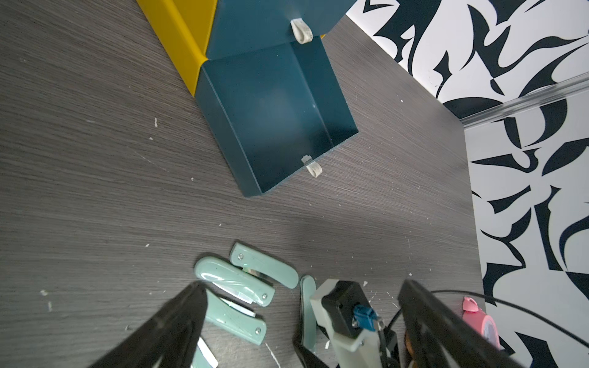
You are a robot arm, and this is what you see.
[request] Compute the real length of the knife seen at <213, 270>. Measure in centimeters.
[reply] 9.7
